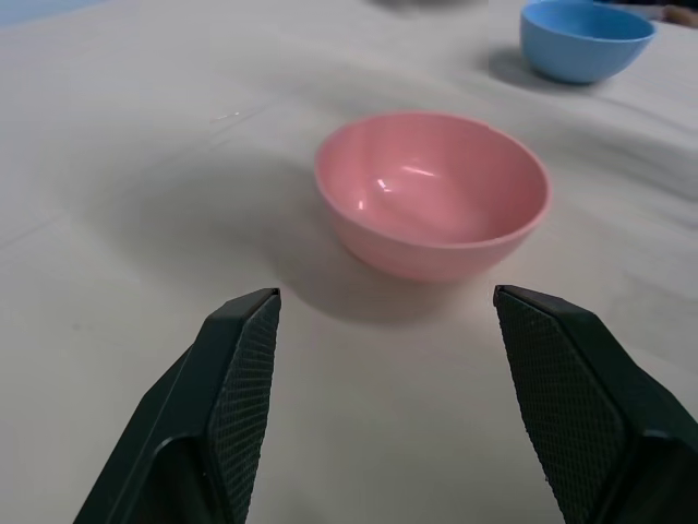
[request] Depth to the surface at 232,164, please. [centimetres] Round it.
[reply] 35 centimetres.
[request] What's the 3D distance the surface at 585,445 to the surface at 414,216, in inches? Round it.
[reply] 9 inches.
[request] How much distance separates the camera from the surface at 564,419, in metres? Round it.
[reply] 0.07 metres.
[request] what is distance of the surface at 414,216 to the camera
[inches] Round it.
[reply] 12 inches.
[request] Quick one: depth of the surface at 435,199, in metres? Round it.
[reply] 0.31 metres.
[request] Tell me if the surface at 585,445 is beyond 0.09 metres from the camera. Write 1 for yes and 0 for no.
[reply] 0
